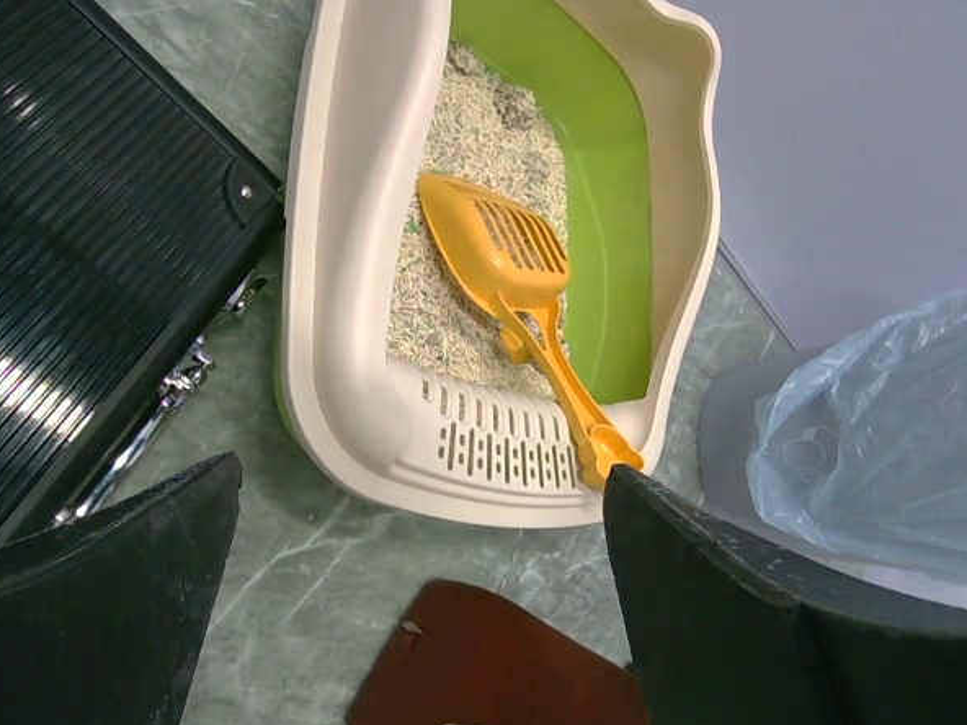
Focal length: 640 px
### If you slide a sheet of paper up over the printed photo from its bottom edge, which of the scoop handle located at (601, 444) or the beige pellet litter located at (492, 139) gets hidden first? Format: JSON
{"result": "the scoop handle"}

### Reading the picture as a north-up map, is the beige pellet litter located at (492, 139) further north than the scoop handle located at (601, 444)? Format: JSON
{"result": "yes"}

